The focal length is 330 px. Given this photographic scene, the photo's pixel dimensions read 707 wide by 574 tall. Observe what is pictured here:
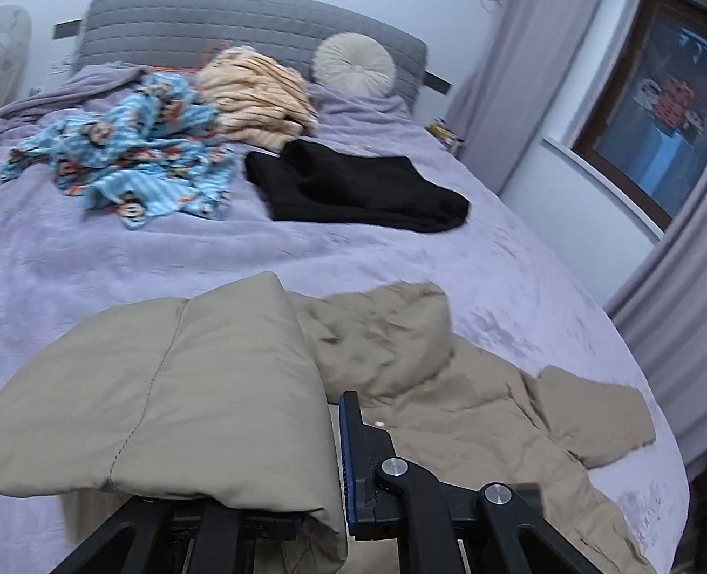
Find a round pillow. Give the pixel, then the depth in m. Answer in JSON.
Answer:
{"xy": [353, 63], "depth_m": 1.203}

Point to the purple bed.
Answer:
(0, 270)

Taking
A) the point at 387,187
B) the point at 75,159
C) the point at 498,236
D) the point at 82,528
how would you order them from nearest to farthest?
the point at 82,528, the point at 75,159, the point at 387,187, the point at 498,236

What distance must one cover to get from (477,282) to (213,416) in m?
0.58

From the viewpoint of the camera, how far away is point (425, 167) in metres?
1.05

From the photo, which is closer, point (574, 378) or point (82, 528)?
point (82, 528)

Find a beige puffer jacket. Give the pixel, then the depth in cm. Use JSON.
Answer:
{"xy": [459, 395], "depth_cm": 34.6}

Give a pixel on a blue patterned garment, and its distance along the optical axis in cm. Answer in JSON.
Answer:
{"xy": [128, 152], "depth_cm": 43.4}

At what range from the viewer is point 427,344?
0.34 metres

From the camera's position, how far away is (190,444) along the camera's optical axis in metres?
0.07

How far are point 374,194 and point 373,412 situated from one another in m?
0.47

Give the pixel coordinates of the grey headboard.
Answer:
(215, 18)

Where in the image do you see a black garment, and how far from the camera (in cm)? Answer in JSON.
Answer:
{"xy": [355, 184], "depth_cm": 62.4}

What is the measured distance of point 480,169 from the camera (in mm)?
1659

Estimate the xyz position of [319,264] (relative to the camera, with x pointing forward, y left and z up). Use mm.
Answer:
(463, 47, 32)

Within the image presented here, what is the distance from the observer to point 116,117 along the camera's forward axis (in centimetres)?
40.3

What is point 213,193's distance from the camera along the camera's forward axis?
0.48m

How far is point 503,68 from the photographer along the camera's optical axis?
1473mm

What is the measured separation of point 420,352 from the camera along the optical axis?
1.111ft

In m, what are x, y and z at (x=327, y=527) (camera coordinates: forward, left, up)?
(0.060, 0.005, -0.053)

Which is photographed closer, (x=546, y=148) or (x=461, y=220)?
(x=461, y=220)

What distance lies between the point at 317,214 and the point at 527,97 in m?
1.49

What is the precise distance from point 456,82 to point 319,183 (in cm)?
179.9
